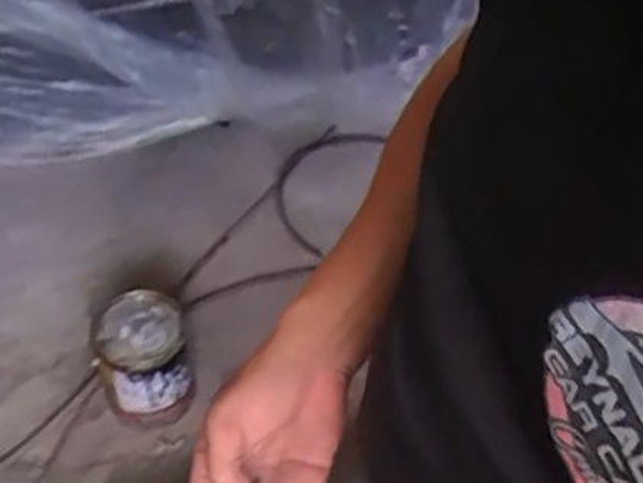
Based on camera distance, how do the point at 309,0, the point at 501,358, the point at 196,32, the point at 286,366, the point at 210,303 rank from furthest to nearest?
the point at 210,303 → the point at 196,32 → the point at 309,0 → the point at 286,366 → the point at 501,358

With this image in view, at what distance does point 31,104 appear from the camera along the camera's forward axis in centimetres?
130.2

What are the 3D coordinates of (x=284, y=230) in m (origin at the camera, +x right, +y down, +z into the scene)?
(-0.074, -0.023, 1.773)

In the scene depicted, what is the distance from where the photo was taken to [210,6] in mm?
1222

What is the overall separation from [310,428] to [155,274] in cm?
113.9

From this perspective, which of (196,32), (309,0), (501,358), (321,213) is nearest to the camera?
(501,358)

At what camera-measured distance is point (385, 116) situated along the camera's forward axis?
139.0 centimetres

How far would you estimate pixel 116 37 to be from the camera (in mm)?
1214

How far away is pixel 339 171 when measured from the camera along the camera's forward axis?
6.096 feet

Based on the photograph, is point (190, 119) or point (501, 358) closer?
point (501, 358)

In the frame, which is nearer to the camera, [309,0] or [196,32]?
[309,0]

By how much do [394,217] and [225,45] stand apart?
79.5 centimetres

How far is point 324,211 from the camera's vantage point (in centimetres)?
182.7

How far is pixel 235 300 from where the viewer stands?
1.670 meters

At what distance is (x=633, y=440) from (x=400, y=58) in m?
1.178

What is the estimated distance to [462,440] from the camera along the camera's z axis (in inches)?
14.42

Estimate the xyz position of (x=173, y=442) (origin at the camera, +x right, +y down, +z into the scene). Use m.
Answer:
(-0.250, 0.339, 1.473)

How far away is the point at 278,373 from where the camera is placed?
536 mm

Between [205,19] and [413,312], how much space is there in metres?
0.935

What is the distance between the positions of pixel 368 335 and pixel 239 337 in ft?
3.595

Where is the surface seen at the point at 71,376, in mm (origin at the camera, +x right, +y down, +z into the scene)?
(-450, 243, 1561)

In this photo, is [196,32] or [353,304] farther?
[196,32]

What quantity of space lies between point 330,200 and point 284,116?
419mm
